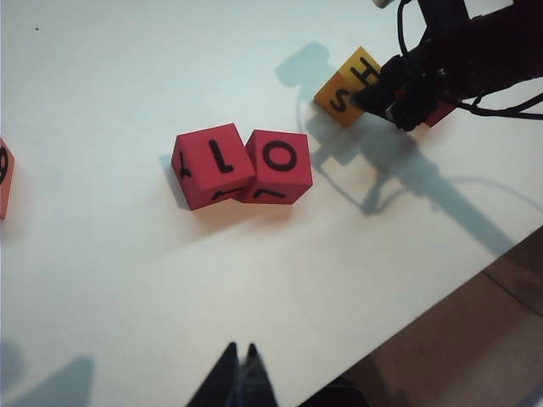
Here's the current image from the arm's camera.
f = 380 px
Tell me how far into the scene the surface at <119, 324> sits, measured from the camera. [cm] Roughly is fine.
Approximately 29 cm
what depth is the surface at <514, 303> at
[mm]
Approximately 1404 mm
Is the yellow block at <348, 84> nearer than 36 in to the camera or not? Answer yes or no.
Yes
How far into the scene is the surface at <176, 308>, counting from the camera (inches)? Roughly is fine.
Approximately 12 in
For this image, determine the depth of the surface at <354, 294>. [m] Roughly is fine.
Approximately 0.37 m
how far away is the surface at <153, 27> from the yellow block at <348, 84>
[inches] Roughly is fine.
Approximately 8 in
